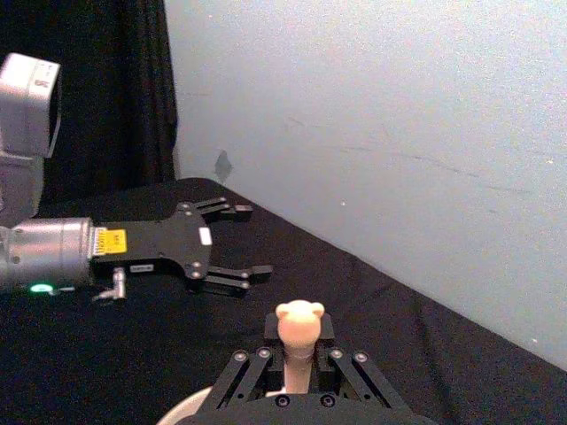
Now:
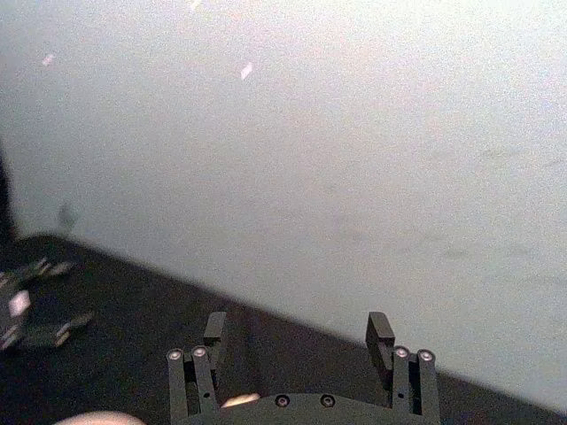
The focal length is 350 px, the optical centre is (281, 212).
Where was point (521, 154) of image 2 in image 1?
out of view
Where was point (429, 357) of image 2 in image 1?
on the gripper
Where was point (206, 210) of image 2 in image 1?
[381, 176]
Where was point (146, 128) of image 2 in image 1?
[325, 76]
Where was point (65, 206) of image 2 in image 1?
[220, 158]
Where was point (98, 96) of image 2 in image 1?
[277, 39]
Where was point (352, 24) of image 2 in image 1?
out of view
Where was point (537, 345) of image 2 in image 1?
out of view
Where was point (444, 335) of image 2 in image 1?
out of view
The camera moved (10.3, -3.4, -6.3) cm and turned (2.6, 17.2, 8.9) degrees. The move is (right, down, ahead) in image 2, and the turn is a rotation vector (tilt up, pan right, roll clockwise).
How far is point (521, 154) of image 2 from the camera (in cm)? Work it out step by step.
In image 1: out of view, so can't triangulate
Depth by eye ≈ 34.9 cm
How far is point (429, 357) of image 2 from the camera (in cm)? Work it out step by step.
In image 1: it moves with the camera, so can't triangulate
Depth by eye ≈ 13.1 cm
